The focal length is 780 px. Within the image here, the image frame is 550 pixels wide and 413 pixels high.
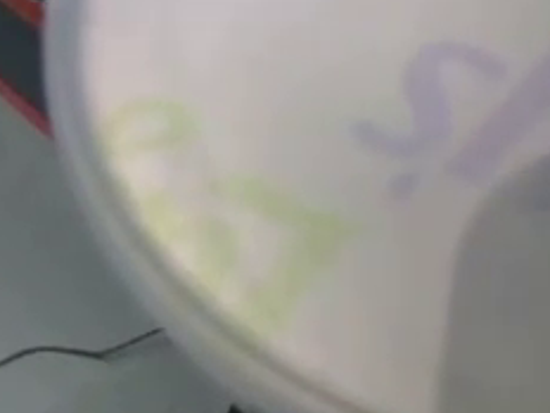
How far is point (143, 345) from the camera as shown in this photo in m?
1.406

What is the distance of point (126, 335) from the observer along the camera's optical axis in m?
1.416

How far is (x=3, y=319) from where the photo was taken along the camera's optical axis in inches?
59.12

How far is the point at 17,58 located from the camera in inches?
63.47

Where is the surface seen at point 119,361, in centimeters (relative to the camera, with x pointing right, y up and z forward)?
(-25.3, -26.5, 140.5)

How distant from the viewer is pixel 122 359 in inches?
55.40

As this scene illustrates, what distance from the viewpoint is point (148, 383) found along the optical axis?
1.371 meters

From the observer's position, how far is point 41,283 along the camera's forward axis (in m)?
1.519

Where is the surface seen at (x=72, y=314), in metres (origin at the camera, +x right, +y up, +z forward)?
(-0.342, -0.191, 1.469)

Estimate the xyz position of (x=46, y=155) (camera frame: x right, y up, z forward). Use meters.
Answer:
(-0.432, 0.098, 1.661)

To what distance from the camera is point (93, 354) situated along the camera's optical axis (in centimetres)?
142.3

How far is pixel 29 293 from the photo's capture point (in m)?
1.517
